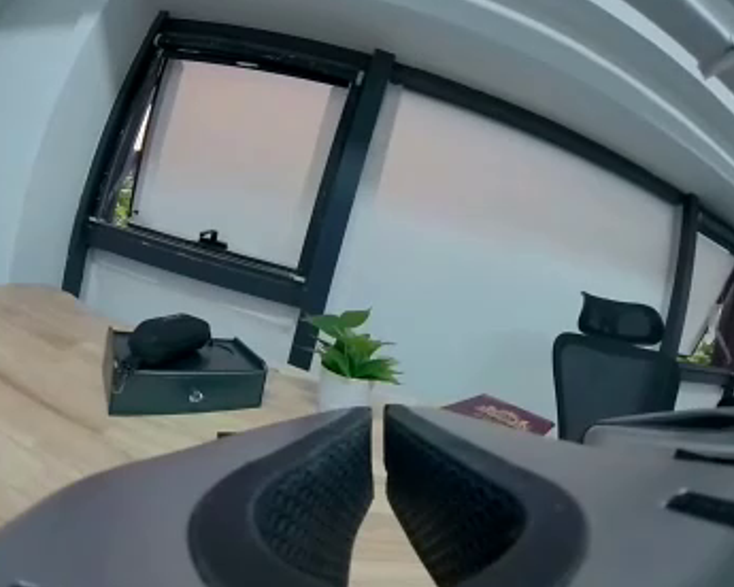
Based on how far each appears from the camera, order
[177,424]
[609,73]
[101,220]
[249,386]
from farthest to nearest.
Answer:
[101,220] > [609,73] > [249,386] > [177,424]

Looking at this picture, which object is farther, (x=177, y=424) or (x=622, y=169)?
(x=622, y=169)

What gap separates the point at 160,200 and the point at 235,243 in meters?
0.346

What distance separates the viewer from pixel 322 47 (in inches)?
36.95

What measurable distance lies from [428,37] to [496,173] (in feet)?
1.786

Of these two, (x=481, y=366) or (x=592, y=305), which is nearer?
(x=592, y=305)

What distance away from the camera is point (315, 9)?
2.536 ft

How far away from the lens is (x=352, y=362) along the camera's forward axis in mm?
548

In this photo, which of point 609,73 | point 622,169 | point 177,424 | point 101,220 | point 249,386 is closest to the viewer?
point 177,424

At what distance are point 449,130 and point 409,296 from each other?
2.077 ft

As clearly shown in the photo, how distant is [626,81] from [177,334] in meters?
1.450

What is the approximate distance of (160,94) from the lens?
98.7 cm

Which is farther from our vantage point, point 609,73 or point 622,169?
point 622,169

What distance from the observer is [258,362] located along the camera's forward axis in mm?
540

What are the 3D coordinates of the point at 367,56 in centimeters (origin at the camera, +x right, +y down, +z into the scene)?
(-0.5, -83.5, 95.5)

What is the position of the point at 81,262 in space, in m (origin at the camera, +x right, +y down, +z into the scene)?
(-1.030, -0.088, 0.942)

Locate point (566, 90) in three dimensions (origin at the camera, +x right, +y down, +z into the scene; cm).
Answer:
(66.7, -66.6, 83.2)

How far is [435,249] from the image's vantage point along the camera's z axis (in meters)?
1.107

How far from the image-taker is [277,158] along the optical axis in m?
1.070

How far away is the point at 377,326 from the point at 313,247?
354 mm

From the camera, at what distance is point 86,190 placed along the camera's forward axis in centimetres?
87.8

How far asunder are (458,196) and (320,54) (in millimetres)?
716

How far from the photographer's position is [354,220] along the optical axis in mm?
1075
